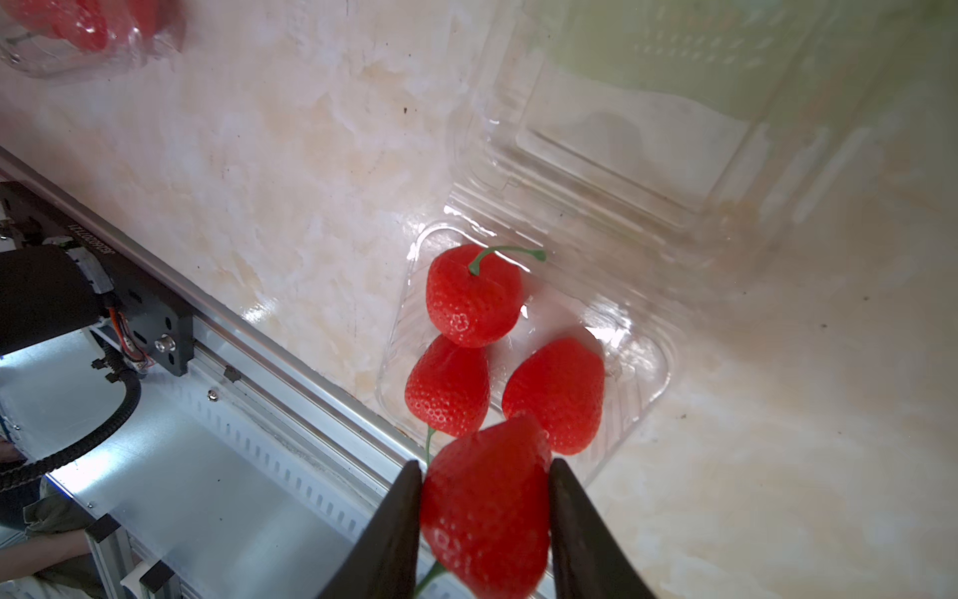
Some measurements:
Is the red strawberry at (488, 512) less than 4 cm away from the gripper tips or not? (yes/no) Yes
